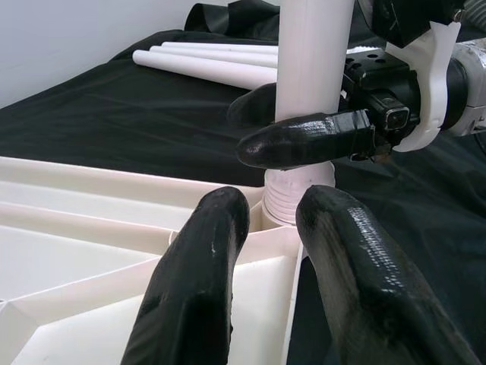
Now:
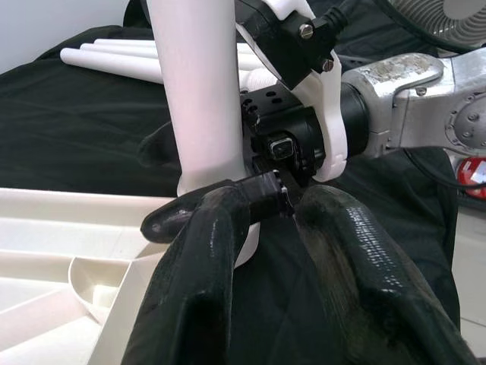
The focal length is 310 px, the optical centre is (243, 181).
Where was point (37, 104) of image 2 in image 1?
[115, 100]
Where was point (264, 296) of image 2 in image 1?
hidden
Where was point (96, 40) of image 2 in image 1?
[164, 43]
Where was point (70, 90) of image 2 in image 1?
[142, 88]
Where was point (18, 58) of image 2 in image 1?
[97, 59]
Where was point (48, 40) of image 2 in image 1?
[122, 43]
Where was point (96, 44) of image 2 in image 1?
[164, 46]
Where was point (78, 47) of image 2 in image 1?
[148, 49]
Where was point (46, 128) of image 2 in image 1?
[125, 121]
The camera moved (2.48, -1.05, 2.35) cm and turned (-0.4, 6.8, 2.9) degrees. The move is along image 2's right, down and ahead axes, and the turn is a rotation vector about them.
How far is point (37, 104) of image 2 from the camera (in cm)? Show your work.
In image 1: (115, 100)
Lens distortion: small
With the camera's turn undone = (115, 100) rotated by (0.4, -6.8, -2.9) degrees = (65, 101)
Disparity in x = 65 - 37 = 28 px
Pixels from centre = 65 - 243 = -178 px
Depth = (focal length * move right - pixels from centre * move ahead) / disparity = (310 * 2.48 - (-178) * 2.35) / 28 = (768.8 - (-418.3)) / 28 = 1187.1 / 28 = 42.4 cm
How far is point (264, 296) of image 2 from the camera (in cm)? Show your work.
In image 1: hidden, so can't triangulate
Depth ~ 20.8 cm
